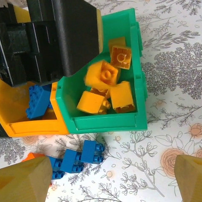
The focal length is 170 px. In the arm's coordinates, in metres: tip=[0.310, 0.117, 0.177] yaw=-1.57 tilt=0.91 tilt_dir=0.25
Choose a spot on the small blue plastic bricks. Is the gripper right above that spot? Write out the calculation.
Small blue plastic bricks: pixel (76, 159)
Where the gripper would land: (147, 171)
Error right in the image ~ -0.097 m
Error up in the image ~ 0.018 m
Image right, in the arm's axes = (cos(yaw), sin(yaw)) = (cos(-1.57), sin(-1.57)) = (0.001, -1.000)
Image up, in the arm's axes = (-sin(yaw), cos(yaw)) = (1.000, 0.001)
Move = error right * image right + error up * image up = -0.097 * (0.001, -1.000) + 0.018 * (1.000, 0.001) = (0.018, 0.097) m
Goal = tip + move = (0.310, 0.117) + (0.018, 0.097) = (0.328, 0.214) m
Distance to move = sqrt(0.018**2 + 0.097**2) = 0.099 m
Lined up (within 0.02 m)? 0.099 >= 0.02, so no
